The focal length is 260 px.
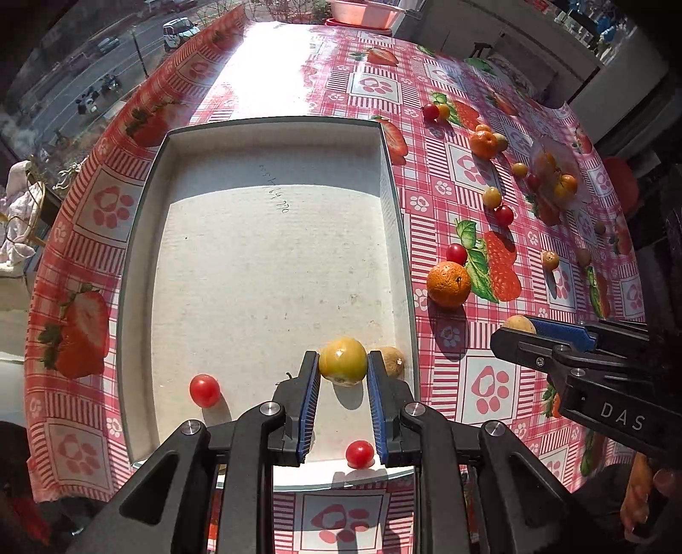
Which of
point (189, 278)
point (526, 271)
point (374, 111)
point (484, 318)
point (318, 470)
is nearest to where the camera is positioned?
point (318, 470)

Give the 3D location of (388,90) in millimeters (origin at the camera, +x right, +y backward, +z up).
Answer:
(60, -276, 271)

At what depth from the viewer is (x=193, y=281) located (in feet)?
0.589

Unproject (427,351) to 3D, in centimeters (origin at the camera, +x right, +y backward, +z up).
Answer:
(6.7, -19.9, -4.8)

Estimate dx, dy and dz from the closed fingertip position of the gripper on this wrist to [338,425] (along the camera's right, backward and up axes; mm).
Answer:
(-4, -42, -62)

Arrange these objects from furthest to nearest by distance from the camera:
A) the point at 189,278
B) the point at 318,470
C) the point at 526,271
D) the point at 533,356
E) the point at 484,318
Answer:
the point at 526,271 > the point at 484,318 > the point at 189,278 > the point at 318,470 > the point at 533,356

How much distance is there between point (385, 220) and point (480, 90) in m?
0.405

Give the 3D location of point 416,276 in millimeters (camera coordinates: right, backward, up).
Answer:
(61, -213, 12)

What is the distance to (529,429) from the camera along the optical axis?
194mm

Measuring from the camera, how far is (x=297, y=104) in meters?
0.246

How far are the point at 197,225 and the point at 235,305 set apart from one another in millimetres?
78

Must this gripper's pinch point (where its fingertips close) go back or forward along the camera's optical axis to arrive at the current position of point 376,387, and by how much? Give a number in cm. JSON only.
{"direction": "back", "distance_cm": 3.8}

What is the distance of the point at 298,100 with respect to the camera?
0.249m

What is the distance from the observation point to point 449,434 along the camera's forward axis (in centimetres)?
6.5

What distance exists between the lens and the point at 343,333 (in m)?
0.189

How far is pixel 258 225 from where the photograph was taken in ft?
0.649

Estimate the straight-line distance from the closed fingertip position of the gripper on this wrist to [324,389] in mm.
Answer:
60

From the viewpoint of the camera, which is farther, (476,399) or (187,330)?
(476,399)

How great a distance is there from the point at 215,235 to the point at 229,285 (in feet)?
0.147

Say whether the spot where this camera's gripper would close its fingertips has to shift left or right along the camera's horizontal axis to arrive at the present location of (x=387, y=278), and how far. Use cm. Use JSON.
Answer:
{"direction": "right", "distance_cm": 3.5}

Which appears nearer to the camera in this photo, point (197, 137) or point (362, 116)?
point (197, 137)

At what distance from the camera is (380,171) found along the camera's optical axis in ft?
0.713

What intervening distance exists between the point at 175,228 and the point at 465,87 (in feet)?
1.617

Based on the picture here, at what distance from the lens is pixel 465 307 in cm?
21.3

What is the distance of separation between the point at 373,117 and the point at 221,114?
178 millimetres

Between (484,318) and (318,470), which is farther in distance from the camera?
(484,318)

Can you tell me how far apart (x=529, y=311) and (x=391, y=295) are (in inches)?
6.23
